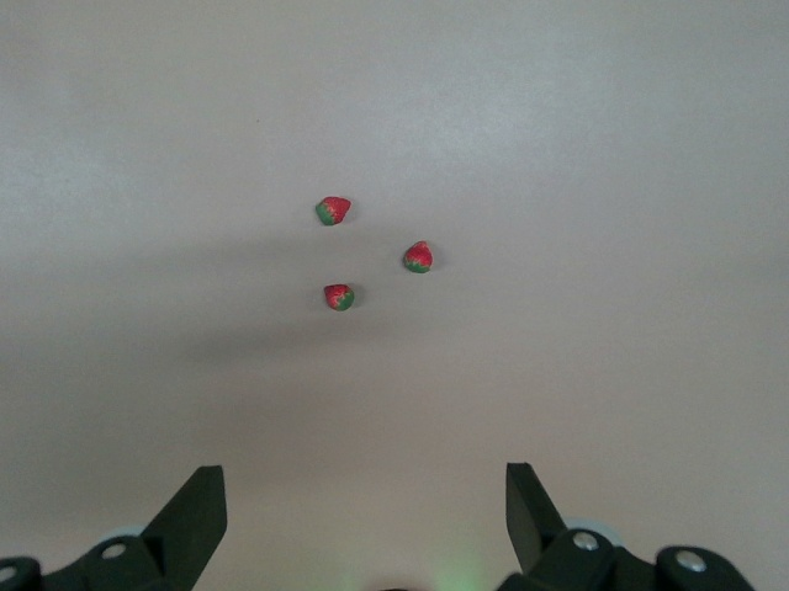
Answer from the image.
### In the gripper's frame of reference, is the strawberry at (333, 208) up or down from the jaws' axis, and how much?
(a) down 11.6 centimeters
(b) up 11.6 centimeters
b

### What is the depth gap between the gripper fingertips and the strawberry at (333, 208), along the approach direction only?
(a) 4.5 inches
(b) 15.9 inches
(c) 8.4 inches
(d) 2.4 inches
b

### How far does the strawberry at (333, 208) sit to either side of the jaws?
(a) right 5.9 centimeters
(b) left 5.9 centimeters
b

